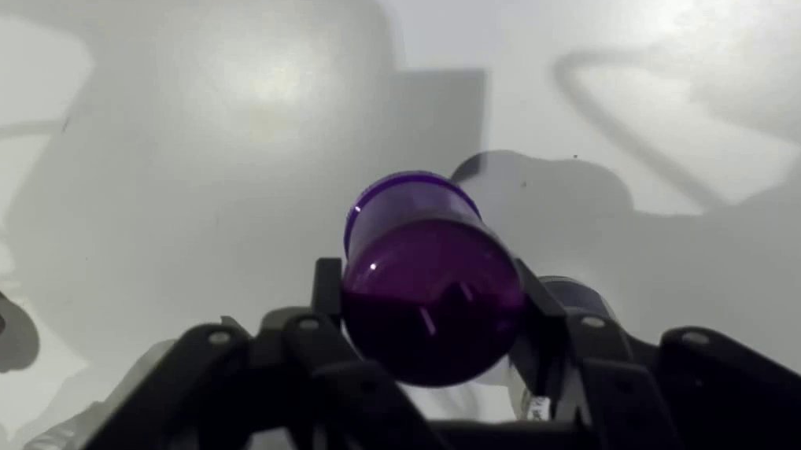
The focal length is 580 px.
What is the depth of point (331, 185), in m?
0.274
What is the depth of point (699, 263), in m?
0.240
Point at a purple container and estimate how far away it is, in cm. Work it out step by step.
Location: (430, 306)
Edges: (342, 279), (521, 279)
Apparent span = 521 - 342 = 179 px
Real span ~ 4.2 cm
Depth = focal length * real span / apparent span = 580 * 4.2 / 179 = 13.6 cm
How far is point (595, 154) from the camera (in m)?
0.241
